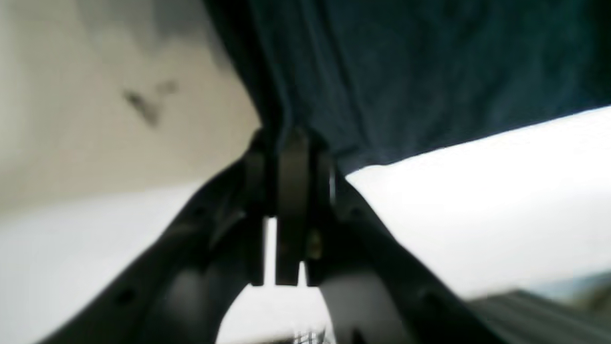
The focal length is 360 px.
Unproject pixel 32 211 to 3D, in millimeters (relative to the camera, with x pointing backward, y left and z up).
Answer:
(-114, 91, -13)

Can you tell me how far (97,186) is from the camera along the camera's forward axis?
0.392 feet

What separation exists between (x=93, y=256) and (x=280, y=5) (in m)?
0.108

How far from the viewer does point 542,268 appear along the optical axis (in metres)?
0.200

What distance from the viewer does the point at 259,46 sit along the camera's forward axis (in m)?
0.124

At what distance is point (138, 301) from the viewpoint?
0.058 metres

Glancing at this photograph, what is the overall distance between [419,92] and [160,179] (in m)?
0.107

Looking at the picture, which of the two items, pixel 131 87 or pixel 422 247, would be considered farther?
pixel 422 247

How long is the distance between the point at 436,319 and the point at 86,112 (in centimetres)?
11.9

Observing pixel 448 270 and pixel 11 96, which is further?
pixel 448 270

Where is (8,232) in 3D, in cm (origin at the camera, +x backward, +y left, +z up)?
(-11.2, 9.8, -2.0)

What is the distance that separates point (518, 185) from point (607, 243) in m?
0.078

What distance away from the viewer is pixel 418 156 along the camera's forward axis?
0.537 feet

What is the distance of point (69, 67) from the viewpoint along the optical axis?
0.114 m

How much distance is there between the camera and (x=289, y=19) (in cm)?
12.5

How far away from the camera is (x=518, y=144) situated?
0.614 ft

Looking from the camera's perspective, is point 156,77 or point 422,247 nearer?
point 156,77

